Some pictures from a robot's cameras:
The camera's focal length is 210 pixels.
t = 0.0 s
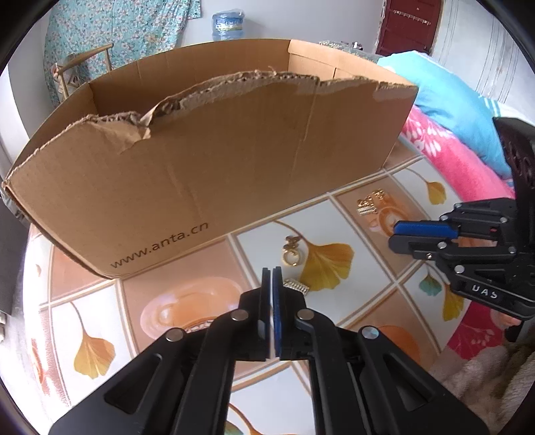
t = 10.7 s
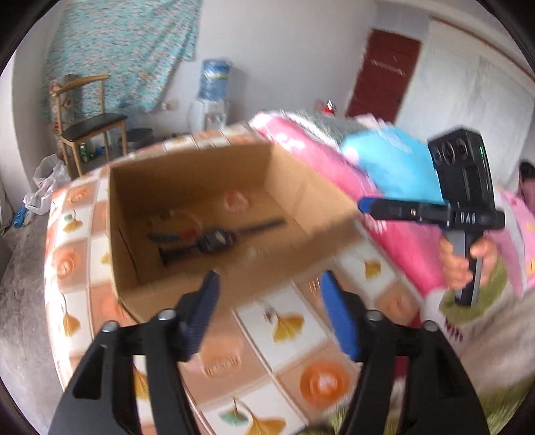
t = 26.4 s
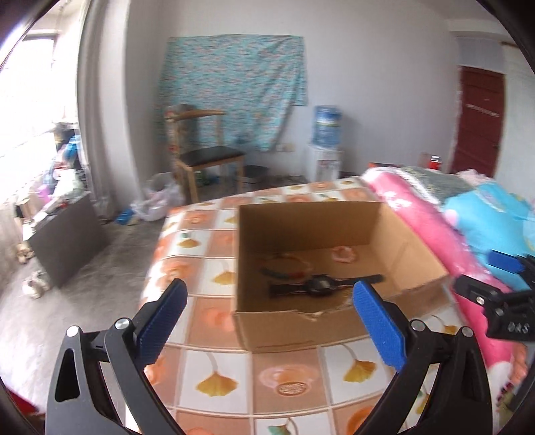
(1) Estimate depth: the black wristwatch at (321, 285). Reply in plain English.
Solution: 31.9cm or so.
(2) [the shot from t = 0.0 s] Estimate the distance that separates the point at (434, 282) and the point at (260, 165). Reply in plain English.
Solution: approx 17.3cm
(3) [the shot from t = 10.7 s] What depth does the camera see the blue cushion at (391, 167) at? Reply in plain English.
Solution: I'd say 45.1cm.
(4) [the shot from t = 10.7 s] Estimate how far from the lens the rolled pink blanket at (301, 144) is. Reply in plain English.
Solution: 60.1cm from the camera.
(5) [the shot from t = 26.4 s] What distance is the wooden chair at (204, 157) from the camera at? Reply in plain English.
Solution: The wooden chair at (204, 157) sits about 120.8cm away.
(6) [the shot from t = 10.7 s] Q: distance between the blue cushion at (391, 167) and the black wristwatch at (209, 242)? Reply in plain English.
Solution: Roughly 47.1cm in a straight line.
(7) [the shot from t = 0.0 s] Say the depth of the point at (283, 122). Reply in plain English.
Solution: Its depth is about 9.2cm.
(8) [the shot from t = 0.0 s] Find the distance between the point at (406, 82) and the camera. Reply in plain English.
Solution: Roughly 12.2cm from the viewpoint.
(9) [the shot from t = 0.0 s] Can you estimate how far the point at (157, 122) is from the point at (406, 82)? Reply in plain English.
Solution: approx 20.4cm
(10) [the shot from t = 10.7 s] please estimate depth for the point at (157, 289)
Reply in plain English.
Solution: Its depth is about 13.2cm.
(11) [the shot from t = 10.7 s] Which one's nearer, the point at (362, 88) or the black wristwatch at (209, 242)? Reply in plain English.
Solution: That's the black wristwatch at (209, 242).
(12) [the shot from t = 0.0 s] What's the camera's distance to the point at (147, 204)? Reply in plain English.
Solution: Close to 8.9cm.
